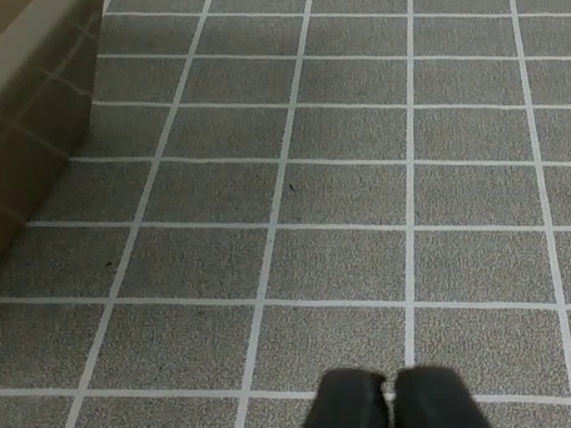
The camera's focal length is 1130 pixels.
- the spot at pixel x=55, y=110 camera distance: 15.7 in
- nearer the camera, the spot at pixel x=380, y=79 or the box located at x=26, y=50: The box located at x=26, y=50
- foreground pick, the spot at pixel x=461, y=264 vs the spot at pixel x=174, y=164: The spot at pixel x=461, y=264
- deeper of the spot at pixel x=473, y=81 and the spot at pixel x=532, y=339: The spot at pixel x=473, y=81
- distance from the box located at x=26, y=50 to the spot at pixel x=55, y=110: 3.0 in
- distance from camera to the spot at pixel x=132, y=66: 19.7 in
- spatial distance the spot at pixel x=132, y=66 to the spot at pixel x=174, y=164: 3.2 in
